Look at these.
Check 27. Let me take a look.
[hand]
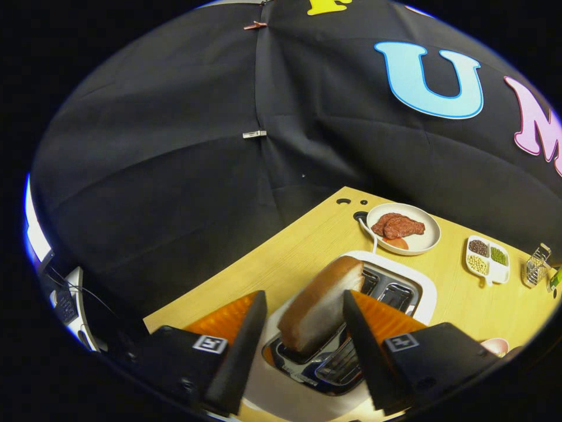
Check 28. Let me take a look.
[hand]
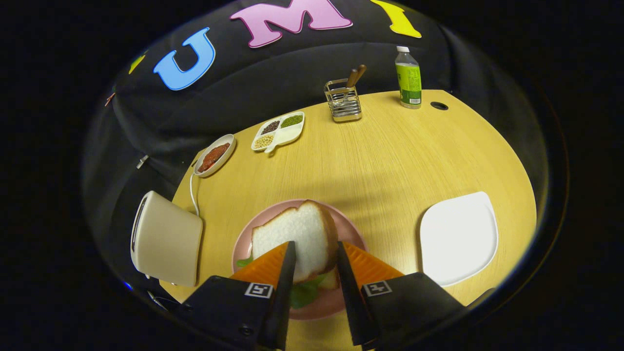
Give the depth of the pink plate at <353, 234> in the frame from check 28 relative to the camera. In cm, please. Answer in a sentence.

The estimated depth of the pink plate at <353, 234> in the frame from check 28 from the camera is 17.8 centimetres.

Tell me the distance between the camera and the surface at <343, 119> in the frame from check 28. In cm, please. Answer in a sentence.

The camera is separated from the surface at <343, 119> in the frame from check 28 by 35.8 centimetres.

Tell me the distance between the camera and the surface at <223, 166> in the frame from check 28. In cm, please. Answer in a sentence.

The surface at <223, 166> in the frame from check 28 sits 43.1 centimetres from the camera.

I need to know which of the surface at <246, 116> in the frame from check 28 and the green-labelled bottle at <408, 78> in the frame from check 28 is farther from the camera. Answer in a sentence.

Measured from the camera, the farther of the surface at <246, 116> in the frame from check 28 and the green-labelled bottle at <408, 78> in the frame from check 28 is the surface at <246, 116> in the frame from check 28.

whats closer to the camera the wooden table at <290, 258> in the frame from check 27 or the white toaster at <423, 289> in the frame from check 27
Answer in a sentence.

Between the wooden table at <290, 258> in the frame from check 27 and the white toaster at <423, 289> in the frame from check 27, the lens is nearest to the white toaster.

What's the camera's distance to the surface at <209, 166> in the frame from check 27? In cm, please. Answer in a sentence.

From where the picture was taken, the surface at <209, 166> in the frame from check 27 is about 62.9 centimetres away.

